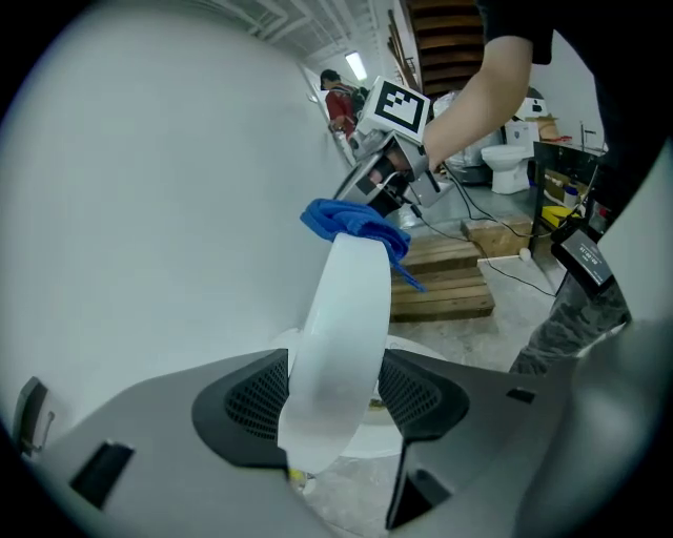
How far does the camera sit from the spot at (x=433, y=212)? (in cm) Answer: approx. 130.1 cm
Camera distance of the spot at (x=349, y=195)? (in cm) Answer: approx. 17.4 cm
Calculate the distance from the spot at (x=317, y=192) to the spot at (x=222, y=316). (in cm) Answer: approx. 102.6 cm
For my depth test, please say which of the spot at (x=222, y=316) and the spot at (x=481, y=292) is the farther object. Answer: the spot at (x=481, y=292)
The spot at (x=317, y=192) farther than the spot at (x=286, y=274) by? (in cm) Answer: approx. 35.0 cm
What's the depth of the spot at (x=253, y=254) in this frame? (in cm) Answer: approx. 62.4 cm
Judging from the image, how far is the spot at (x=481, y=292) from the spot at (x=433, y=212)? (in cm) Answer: approx. 85.6 cm
